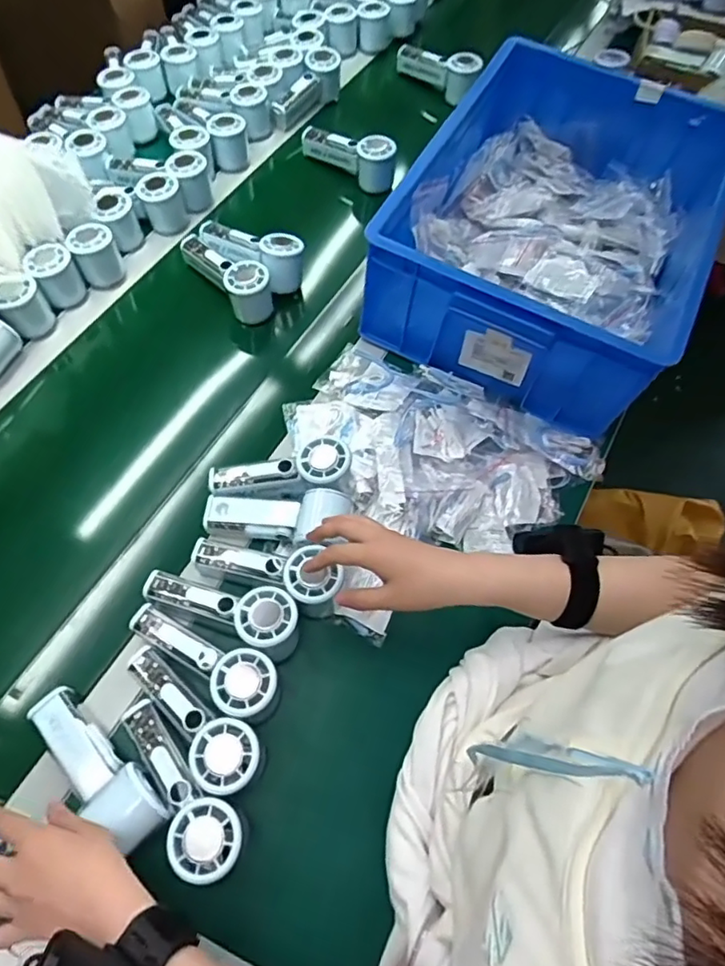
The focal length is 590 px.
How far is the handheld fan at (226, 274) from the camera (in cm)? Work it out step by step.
Endpoints: (191, 233), (269, 319)
Actual size: about 15.5 cm
Size in the image = sqrt((269 - 191)^2 + (319 - 233)^2) = 116 px
Depth = focal length * actual size / size in the image = 590 * 15.5 / 116 = 78.8 cm
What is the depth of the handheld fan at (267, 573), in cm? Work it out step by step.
Endpoints: (198, 539), (334, 598)
Actual size: about 14.9 cm
Size in the image = sqrt((334 - 198)^2 + (598 - 539)^2) = 148 px
Depth = focal length * actual size / size in the image = 590 * 14.9 / 148 = 59.4 cm
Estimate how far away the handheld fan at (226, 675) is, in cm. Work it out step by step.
Endpoints: (130, 628), (278, 693)
Actual size: about 15.2 cm
Size in the image = sqrt((278 - 130)^2 + (693 - 628)^2) = 162 px
Depth = focal length * actual size / size in the image = 590 * 15.2 / 162 = 55.4 cm
